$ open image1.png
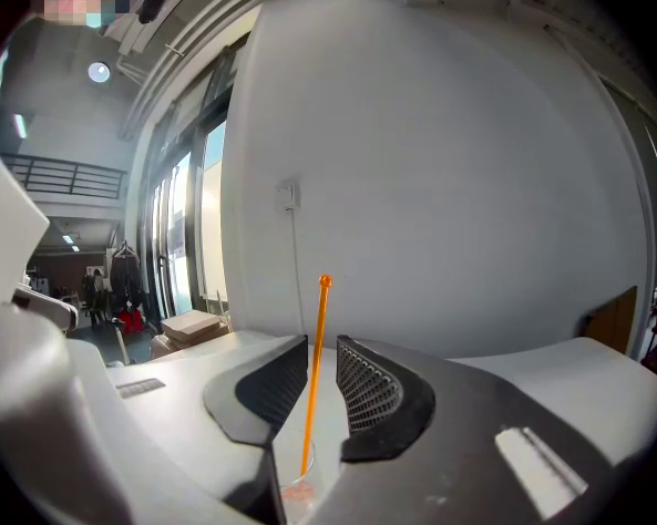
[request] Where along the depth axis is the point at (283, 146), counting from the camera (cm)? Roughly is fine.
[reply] 56 centimeters
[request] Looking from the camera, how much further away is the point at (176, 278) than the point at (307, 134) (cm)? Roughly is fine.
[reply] 93 centimeters
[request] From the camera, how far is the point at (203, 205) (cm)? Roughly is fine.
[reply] 125 centimeters
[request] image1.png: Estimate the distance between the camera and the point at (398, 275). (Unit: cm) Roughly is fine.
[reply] 46 centimeters
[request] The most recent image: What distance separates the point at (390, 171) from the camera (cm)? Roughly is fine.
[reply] 44 centimeters
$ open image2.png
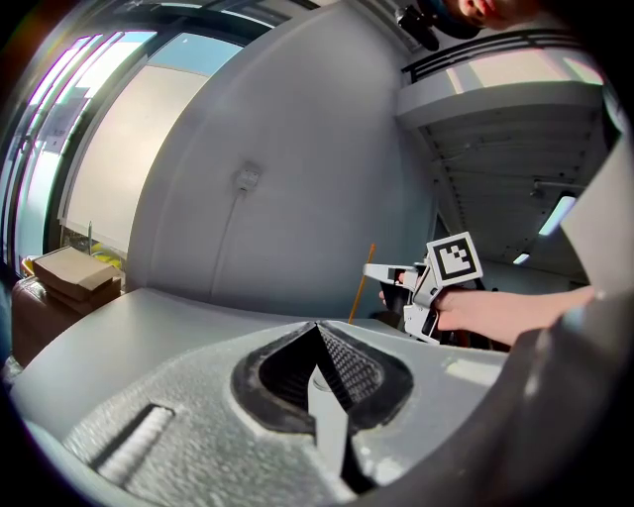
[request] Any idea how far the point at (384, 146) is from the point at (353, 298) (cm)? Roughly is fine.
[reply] 113 centimeters
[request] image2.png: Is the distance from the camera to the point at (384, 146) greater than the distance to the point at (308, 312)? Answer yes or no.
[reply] yes
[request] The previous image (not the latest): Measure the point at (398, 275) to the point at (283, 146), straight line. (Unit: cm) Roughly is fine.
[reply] 63 centimeters
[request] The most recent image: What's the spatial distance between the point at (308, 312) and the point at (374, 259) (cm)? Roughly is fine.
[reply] 58 centimeters
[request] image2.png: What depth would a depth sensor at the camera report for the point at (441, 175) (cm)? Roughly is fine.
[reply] 139 centimeters
